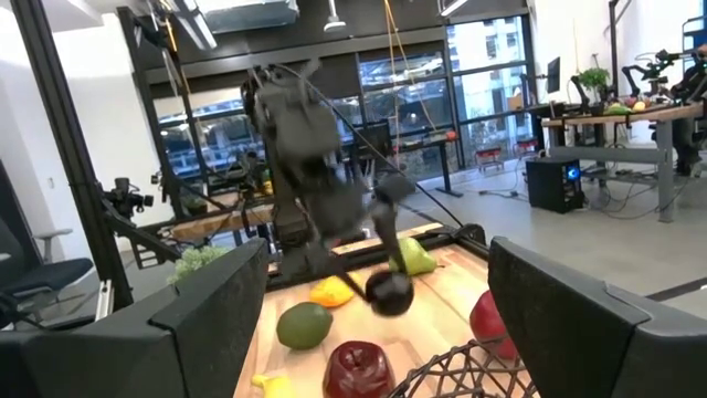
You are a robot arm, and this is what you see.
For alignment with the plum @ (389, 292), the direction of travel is right.
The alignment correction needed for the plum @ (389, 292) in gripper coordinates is 3.0 cm to the right and 18.3 cm down.
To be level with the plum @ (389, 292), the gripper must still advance 23.8 cm.
